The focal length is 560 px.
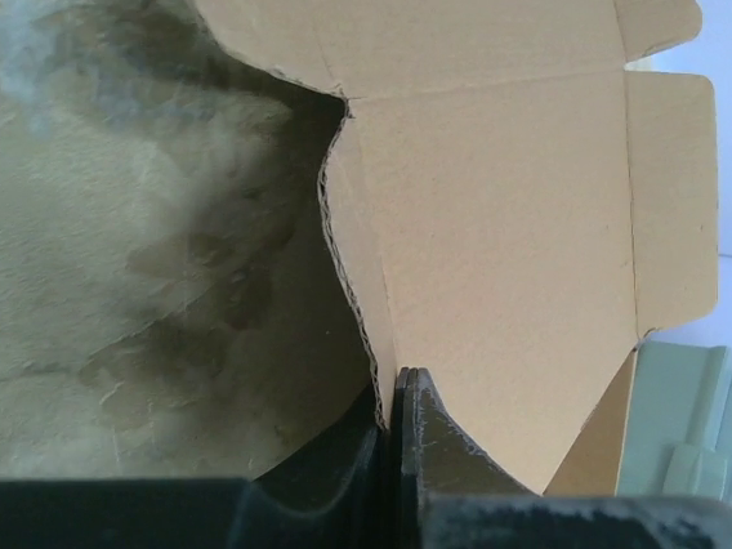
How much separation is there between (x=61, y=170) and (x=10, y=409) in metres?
0.050

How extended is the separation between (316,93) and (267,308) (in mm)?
67

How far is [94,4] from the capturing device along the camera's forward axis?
0.120 meters

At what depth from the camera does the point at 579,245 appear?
27.6 cm

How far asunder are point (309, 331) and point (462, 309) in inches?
2.10

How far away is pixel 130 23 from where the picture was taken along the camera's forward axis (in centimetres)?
12.6

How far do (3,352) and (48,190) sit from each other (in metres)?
0.034

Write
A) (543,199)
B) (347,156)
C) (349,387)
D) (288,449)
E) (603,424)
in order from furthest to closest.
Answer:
(603,424), (543,199), (349,387), (288,449), (347,156)

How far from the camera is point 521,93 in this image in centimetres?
23.2

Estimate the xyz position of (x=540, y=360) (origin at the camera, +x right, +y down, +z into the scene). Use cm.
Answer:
(7.9, 3.9, 24.1)

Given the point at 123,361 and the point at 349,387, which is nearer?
the point at 123,361

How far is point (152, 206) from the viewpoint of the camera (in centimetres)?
13.8

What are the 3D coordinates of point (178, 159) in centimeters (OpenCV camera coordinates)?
(-4.5, -2.8, 14.1)

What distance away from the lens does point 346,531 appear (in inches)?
2.45

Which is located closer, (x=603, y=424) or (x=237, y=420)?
(x=237, y=420)

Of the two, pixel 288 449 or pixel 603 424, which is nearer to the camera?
pixel 288 449

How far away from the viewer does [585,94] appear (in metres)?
0.279

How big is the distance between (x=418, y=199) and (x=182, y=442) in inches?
3.92

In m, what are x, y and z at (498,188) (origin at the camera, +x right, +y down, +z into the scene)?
(0.053, -0.034, 0.216)

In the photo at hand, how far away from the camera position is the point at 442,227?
0.188 metres

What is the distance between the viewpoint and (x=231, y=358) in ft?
0.542

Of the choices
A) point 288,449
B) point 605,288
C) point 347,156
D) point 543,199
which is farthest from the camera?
point 605,288

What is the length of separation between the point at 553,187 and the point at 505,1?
0.272 feet
